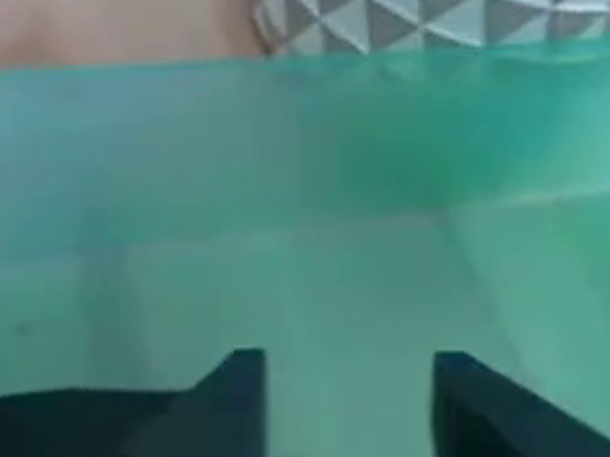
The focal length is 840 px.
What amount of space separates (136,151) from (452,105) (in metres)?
0.082

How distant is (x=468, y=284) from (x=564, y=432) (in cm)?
16.6

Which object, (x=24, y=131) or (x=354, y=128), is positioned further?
(x=354, y=128)

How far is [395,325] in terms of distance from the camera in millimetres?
232

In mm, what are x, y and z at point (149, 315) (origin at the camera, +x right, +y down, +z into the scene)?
(-40, 22, 216)

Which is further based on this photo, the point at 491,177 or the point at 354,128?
the point at 491,177

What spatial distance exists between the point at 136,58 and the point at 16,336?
96 mm

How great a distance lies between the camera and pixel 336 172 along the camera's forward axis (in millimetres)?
226

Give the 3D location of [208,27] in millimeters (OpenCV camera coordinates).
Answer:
(-31, -64, 270)

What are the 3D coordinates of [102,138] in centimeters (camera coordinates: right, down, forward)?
(-4.4, -1.9, 18.3)

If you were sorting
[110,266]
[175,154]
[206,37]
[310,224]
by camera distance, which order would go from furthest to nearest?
1. [206,37]
2. [310,224]
3. [110,266]
4. [175,154]

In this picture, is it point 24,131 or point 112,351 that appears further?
point 112,351

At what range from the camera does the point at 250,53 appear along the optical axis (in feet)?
0.883

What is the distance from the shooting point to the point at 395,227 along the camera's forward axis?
24.8 centimetres

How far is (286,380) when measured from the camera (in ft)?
0.708

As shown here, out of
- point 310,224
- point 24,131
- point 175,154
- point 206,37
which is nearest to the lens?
point 24,131

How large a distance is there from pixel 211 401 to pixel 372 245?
0.522 ft

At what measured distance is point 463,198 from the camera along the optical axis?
0.255 metres

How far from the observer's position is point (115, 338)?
0.210 m

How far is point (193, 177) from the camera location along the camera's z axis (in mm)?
206

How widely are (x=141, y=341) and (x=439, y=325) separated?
3.24 inches

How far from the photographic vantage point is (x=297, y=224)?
237mm

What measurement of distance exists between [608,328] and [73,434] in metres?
0.155
